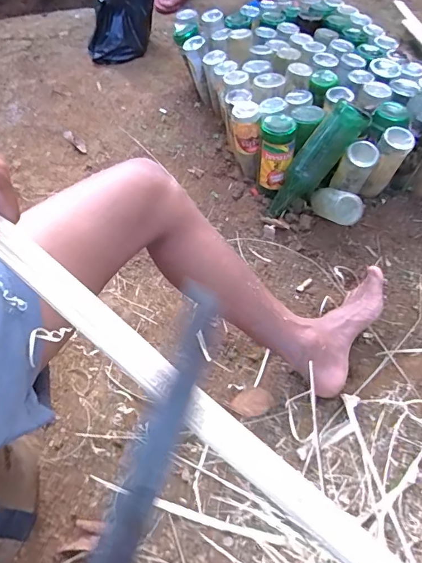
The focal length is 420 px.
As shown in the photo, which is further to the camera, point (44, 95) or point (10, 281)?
point (44, 95)

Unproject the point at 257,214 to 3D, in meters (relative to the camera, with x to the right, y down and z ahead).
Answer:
(0.099, -0.150, 0.909)

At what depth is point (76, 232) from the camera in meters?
0.50

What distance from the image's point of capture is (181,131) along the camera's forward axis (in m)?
1.11

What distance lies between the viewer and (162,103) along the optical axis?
3.920 ft

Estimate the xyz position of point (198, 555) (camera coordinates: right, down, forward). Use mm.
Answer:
(-19, 373, 650)

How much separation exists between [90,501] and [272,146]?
67.6cm

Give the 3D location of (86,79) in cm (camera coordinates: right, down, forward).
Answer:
(-40.6, -66.0, 128.8)

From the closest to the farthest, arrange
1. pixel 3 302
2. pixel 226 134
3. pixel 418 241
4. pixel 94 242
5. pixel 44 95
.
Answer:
pixel 3 302, pixel 94 242, pixel 418 241, pixel 226 134, pixel 44 95

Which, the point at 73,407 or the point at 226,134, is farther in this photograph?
the point at 226,134

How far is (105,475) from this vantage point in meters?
0.69

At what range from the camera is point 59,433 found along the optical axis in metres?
0.71

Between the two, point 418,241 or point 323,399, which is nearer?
point 323,399

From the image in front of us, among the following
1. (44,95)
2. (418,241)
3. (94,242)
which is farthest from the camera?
(44,95)

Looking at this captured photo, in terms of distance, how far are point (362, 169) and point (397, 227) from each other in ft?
0.59

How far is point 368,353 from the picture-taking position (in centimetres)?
77.8

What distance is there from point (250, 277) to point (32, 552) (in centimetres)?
48.5

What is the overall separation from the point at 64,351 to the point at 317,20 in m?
1.00

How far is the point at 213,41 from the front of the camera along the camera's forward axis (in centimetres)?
104.1

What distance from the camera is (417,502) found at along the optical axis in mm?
682

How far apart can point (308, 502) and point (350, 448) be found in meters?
0.40

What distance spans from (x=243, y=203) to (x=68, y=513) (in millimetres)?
637

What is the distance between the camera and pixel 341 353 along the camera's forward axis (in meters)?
0.71
